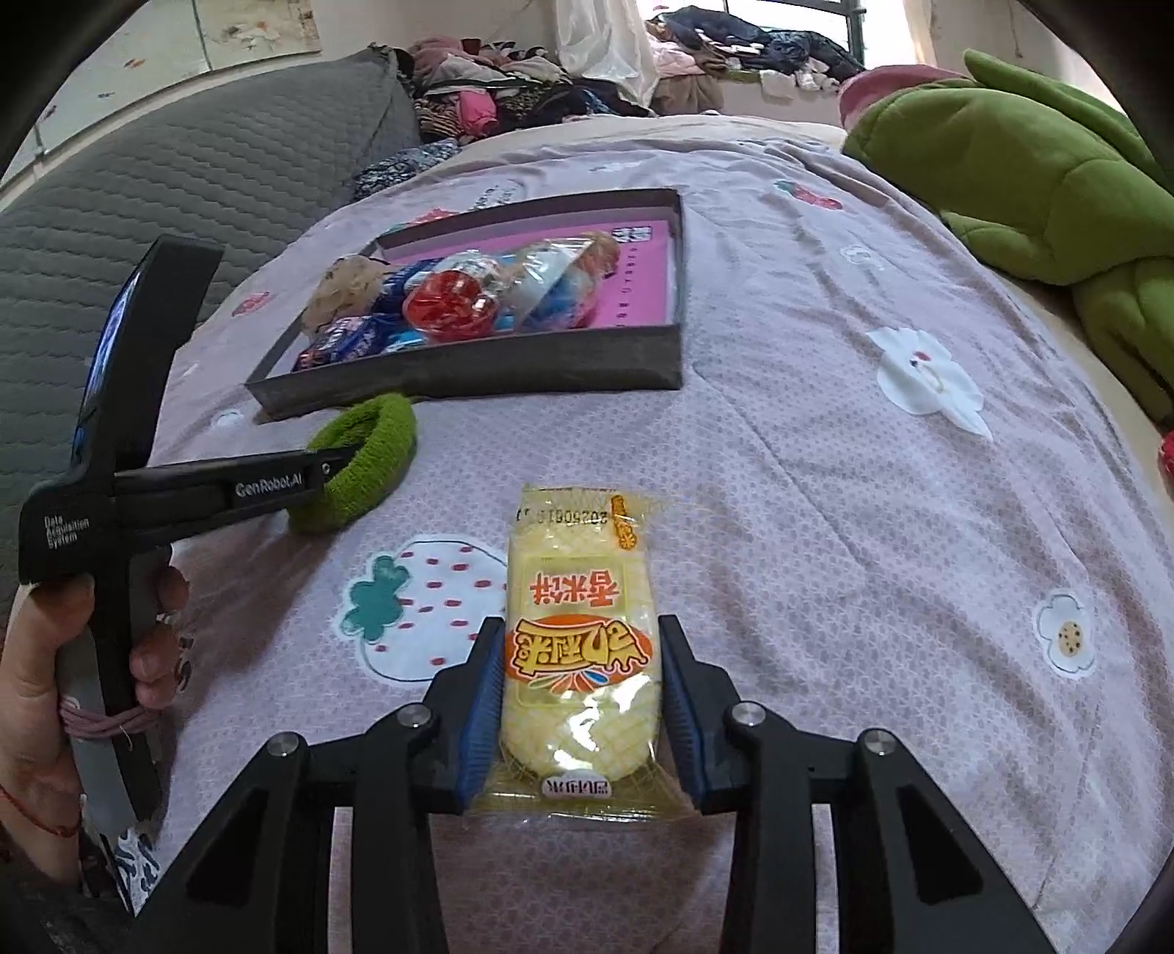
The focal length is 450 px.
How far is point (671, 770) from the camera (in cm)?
8.6
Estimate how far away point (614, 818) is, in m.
0.085
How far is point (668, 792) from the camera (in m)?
0.084
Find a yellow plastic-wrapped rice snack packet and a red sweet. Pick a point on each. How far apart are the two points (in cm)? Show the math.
Yellow plastic-wrapped rice snack packet: pixel (580, 704), depth ≈ 9.5 cm
Red sweet: pixel (450, 306), depth ≈ 21.4 cm
Difference across the image ≈ 16.8 cm
Depth difference = 21.4 − 9.5 = 11.9 cm
Distance = √(difference across the image² + depth difference²) = √(16.8² + 11.9²) = 20.6 cm
